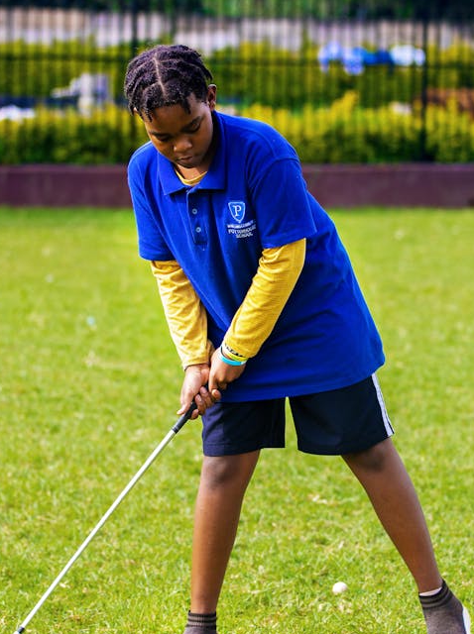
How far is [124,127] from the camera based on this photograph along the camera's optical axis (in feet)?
45.1

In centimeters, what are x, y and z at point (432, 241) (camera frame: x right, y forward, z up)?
(177, 1084, 69)

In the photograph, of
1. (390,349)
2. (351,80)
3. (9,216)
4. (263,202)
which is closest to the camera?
(263,202)

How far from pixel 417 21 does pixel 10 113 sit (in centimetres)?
501

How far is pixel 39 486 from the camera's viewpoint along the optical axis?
4.63 metres

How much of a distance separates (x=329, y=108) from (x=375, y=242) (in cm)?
467

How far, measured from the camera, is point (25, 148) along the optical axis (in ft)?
45.2

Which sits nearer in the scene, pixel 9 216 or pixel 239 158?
pixel 239 158

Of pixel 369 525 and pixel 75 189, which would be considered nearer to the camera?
pixel 369 525

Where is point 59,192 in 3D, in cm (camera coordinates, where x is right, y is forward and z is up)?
(-195, 1329, 136)

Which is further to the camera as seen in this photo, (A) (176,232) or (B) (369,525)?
(B) (369,525)

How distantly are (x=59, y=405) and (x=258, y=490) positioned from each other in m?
1.44

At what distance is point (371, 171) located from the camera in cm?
1341

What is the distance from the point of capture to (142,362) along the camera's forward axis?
659 cm

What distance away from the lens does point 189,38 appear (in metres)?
26.0

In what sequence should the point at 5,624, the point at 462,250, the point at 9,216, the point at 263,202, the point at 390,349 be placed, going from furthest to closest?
the point at 9,216
the point at 462,250
the point at 390,349
the point at 5,624
the point at 263,202

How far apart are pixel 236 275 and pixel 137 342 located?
396 centimetres

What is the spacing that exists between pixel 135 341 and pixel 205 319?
378cm

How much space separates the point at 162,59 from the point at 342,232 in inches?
334

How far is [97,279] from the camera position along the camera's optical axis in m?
9.05

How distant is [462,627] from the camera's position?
3.27 metres

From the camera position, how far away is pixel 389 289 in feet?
28.0

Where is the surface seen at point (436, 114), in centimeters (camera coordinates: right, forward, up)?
(233, 1401, 236)
